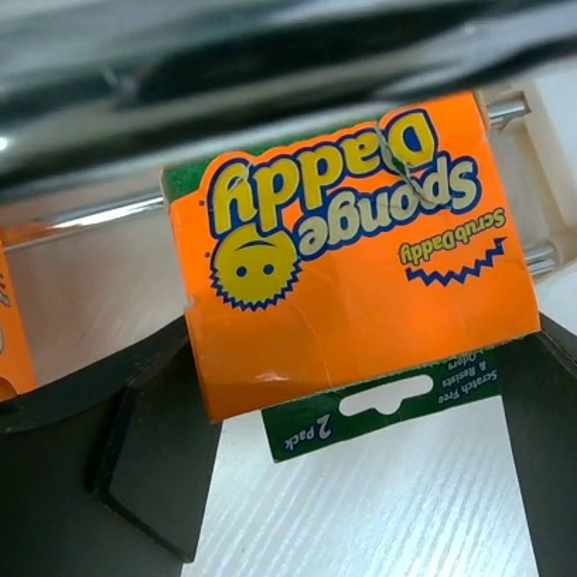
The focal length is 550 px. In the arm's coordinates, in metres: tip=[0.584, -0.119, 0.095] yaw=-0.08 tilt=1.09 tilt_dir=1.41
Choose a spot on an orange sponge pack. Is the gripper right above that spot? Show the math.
Orange sponge pack: pixel (345, 259)
Where the gripper would land: (362, 309)
Offset right in the image: about -0.010 m
Offset up in the image: about 0.004 m
Image right, in the arm's axes = (cos(yaw), sin(yaw)) = (cos(-0.08), sin(-0.08)) = (0.997, -0.080)
Image up, in the arm's axes = (-sin(yaw), cos(yaw)) = (0.080, 0.997)
Move = offset right * image right + offset up * image up = -0.010 * (0.997, -0.080) + 0.004 * (0.080, 0.997) = (-0.010, 0.005) m
New position = tip + move = (0.584, -0.119) + (-0.010, 0.005) = (0.574, -0.114) m
Length of the move = sqrt((-0.010)^2 + 0.005^2) = 0.011 m
Lined up (within 0.02 m)? 0.011 < 0.02, so yes
